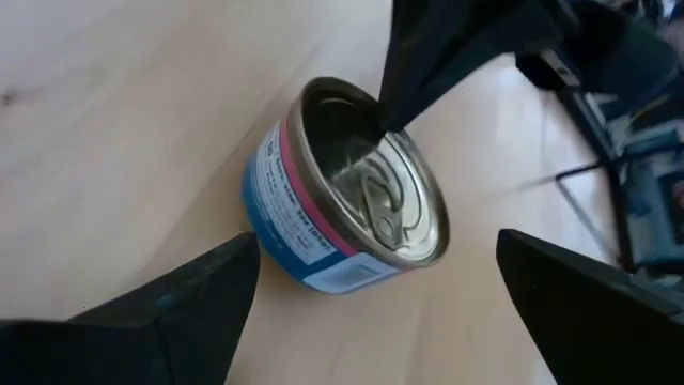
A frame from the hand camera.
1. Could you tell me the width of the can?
77 millimetres
